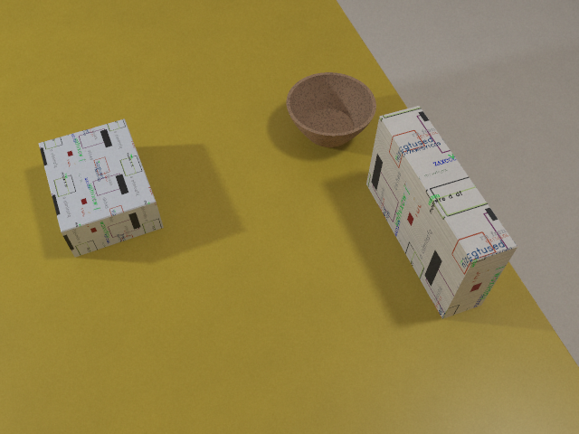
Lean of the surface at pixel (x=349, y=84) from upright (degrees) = 21
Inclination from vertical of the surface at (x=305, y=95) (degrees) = 27
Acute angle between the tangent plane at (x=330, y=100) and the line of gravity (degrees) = 31
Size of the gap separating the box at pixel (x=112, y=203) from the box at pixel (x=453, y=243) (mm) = 193
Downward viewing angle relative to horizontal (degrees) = 55
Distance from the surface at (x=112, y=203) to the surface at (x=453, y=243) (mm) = 277
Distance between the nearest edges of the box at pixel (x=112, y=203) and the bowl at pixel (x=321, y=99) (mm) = 146
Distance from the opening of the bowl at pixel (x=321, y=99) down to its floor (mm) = 32
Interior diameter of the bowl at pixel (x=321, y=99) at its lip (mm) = 81
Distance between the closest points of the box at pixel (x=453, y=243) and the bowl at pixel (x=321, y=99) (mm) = 35
